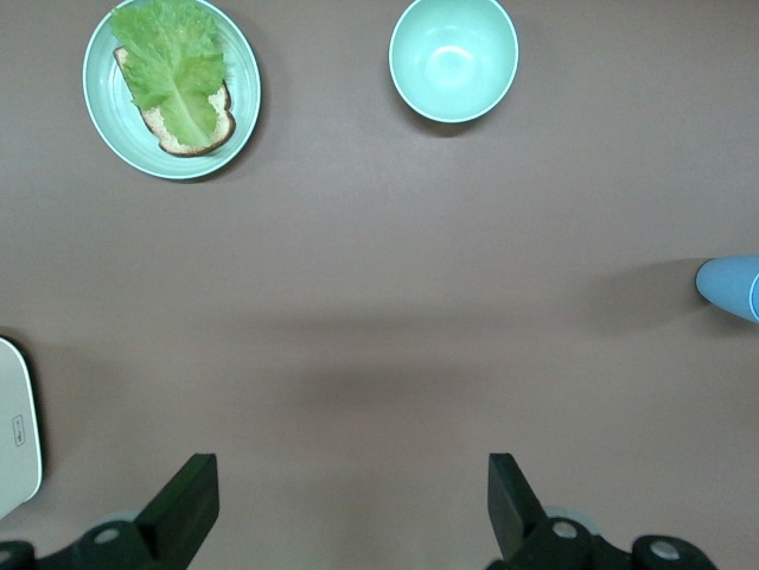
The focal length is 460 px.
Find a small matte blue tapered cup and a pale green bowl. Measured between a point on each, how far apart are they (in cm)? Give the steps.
Small matte blue tapered cup: at (726, 279), depth ≈ 51.6 cm
Pale green bowl: at (454, 48), depth ≈ 51.6 cm
Gap across the image ≈ 40.4 cm
Depth gap = 51.6 - 51.6 = 0.0 cm
Distance = sqrt(gap across the image^2 + depth gap^2) = sqrt(40.4^2 + 0.0^2) = 40.4 cm
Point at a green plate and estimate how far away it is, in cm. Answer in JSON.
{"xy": [116, 119], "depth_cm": 53.3}
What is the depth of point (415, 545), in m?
0.636
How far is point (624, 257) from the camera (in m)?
0.568
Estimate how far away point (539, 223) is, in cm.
56.1
